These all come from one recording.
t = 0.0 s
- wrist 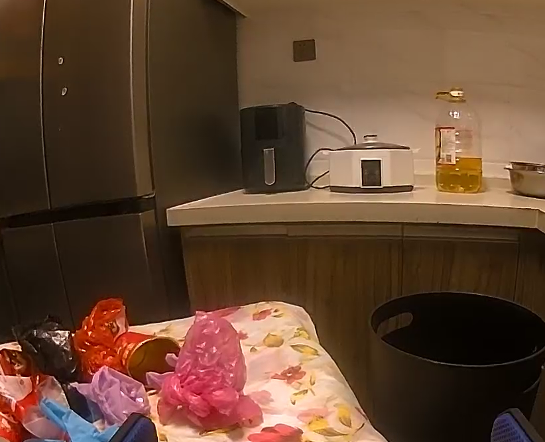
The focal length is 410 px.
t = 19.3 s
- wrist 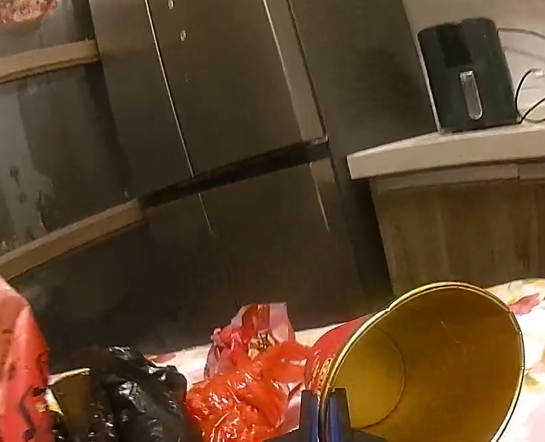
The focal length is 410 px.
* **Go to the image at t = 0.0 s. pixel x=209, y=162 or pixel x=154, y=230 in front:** pixel x=154, y=230
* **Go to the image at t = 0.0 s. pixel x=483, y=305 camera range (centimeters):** 51.1
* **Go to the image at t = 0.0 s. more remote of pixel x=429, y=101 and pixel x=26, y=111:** pixel x=429, y=101
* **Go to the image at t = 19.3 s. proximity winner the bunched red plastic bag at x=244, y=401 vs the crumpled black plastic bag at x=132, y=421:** crumpled black plastic bag
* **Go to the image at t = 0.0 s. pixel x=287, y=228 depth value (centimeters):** 106.0
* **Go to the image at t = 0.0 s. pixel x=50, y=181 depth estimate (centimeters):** 112.8
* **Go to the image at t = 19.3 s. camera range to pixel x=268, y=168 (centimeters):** 85.6
